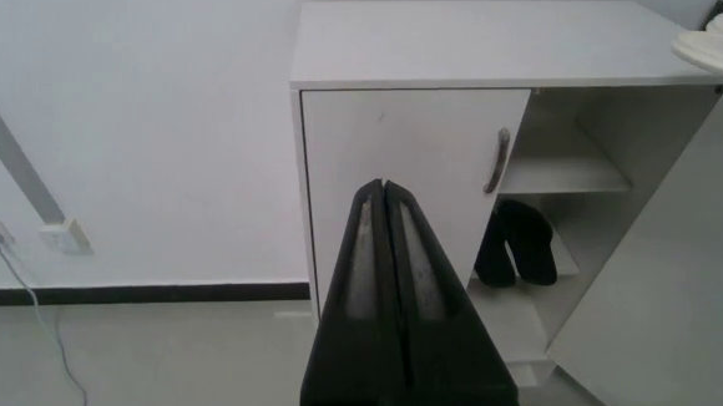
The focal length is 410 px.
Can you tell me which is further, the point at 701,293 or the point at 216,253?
the point at 216,253

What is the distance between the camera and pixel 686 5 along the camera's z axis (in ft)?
2.21

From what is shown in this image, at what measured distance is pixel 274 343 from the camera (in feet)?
3.32

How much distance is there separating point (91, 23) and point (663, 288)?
94.9 centimetres

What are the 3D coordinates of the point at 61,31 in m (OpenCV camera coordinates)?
(-0.466, -0.266, 0.621)

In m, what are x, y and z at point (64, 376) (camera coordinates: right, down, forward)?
(-0.707, 0.413, 0.933)

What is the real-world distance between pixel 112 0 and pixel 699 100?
0.81m

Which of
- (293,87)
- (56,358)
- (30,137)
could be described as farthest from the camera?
(56,358)

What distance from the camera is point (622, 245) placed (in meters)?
0.63

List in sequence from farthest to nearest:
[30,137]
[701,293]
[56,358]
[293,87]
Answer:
[56,358]
[30,137]
[701,293]
[293,87]

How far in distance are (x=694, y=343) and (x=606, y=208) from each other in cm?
22.9

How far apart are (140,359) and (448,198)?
0.88 metres

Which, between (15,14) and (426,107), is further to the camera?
(15,14)

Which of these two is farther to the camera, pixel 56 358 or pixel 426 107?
pixel 56 358

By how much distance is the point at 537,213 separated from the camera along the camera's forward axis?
0.84m

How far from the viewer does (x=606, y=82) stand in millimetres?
435

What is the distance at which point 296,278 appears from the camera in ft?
3.46

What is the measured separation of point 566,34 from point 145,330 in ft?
3.59

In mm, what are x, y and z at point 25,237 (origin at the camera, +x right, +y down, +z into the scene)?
(-769, 78, 902)

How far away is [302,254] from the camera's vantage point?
38.99 inches

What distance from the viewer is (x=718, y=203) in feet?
1.70

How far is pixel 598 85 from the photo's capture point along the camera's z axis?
17.11 inches

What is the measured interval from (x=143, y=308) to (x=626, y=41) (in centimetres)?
116.0
